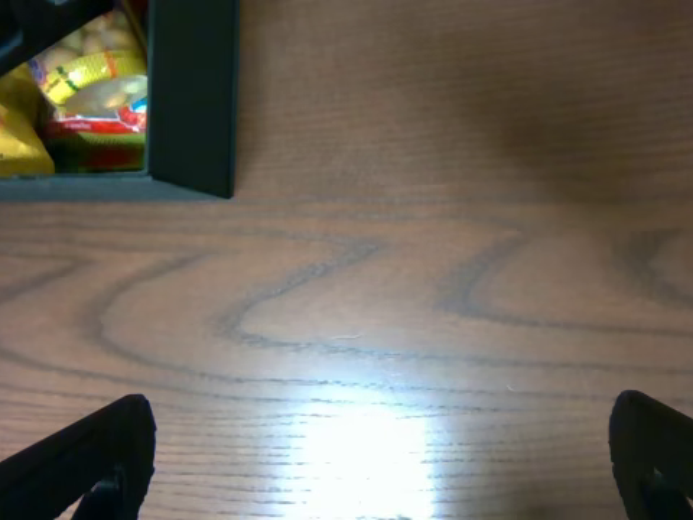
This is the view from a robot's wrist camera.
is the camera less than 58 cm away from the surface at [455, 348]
yes
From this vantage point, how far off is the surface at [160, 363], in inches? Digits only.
12.0
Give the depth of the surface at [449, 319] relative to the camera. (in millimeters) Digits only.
264
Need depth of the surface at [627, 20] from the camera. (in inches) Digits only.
9.6
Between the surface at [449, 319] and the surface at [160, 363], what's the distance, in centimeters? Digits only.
18.3
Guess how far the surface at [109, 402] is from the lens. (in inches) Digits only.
12.3
